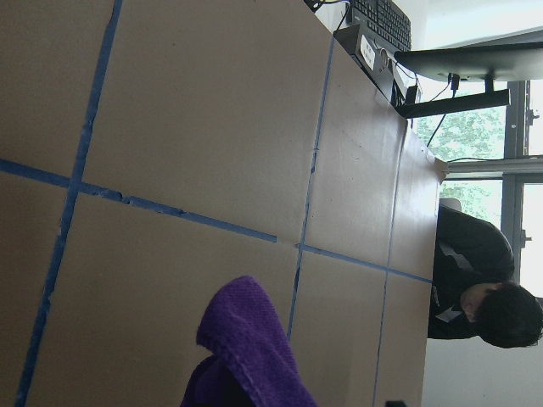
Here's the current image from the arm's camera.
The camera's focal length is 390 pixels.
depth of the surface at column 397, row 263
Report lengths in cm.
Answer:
~104.2 cm
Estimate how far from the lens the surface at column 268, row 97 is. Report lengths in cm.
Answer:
~59.4 cm
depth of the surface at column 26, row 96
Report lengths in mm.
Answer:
~333 mm
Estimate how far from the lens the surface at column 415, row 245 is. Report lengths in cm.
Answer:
~116.2 cm
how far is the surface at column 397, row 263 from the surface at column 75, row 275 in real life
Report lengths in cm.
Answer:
~85.2 cm
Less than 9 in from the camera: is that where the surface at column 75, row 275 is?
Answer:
no
